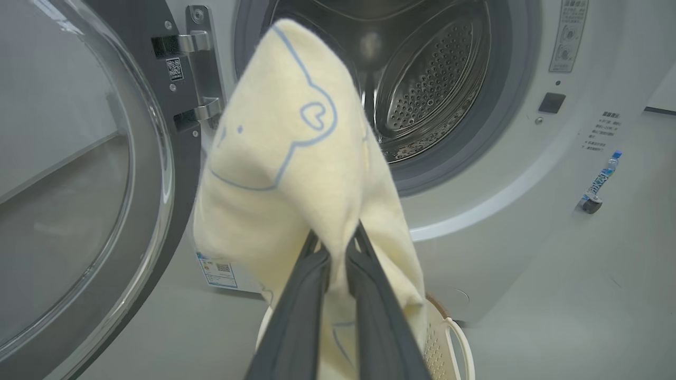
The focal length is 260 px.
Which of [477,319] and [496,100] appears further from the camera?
[477,319]

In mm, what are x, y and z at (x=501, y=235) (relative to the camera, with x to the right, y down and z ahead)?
(242, 78, 378)

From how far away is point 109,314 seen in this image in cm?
18.2

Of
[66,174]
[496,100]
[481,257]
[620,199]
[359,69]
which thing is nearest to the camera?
[66,174]

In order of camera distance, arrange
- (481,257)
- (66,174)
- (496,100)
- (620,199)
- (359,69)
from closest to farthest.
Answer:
(66,174) < (496,100) < (481,257) < (359,69) < (620,199)

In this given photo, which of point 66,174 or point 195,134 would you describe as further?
point 195,134

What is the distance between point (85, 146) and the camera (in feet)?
0.68

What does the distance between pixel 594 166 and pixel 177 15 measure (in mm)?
502

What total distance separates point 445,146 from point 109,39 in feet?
1.21

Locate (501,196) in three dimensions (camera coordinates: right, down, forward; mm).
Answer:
(224, 19, 350)

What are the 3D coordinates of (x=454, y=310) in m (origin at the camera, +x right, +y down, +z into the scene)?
(0.231, 0.252, 0.505)

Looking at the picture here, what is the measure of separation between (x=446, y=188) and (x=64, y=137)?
0.41 m

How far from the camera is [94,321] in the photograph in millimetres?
182

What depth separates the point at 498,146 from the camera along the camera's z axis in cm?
32.4

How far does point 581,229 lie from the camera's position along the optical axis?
32.06 inches

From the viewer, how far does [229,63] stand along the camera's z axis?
0.29m

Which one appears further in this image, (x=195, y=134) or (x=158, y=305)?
(x=158, y=305)

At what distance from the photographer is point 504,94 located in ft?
0.94

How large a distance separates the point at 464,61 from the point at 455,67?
0.072 feet

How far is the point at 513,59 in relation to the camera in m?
0.26

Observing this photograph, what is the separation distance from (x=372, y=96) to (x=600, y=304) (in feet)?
2.47

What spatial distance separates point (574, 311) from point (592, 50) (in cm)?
62.0

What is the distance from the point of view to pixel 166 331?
1.584 ft
